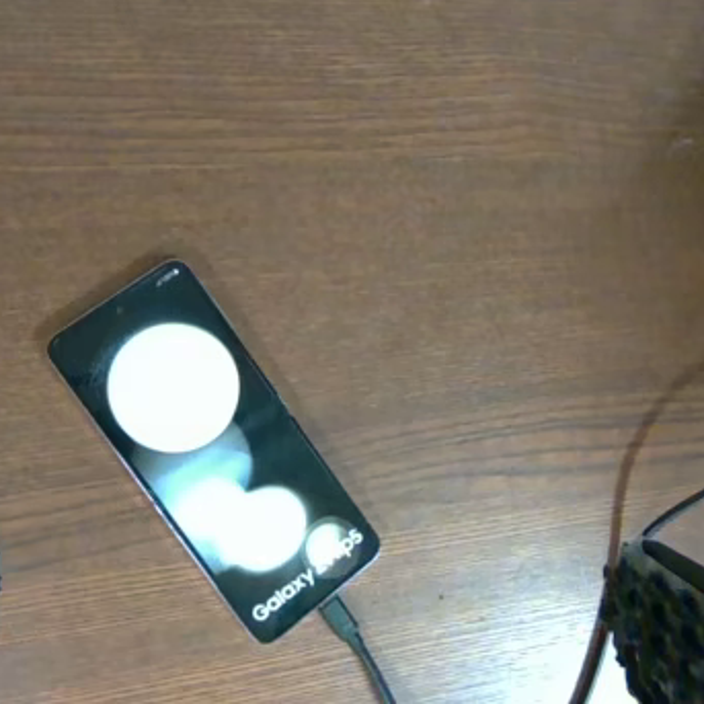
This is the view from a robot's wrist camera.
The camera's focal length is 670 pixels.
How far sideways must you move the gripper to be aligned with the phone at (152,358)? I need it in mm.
left by 70 mm
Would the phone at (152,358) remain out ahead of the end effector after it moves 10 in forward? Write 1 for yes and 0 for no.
0
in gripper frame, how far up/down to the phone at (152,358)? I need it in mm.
down by 64 mm
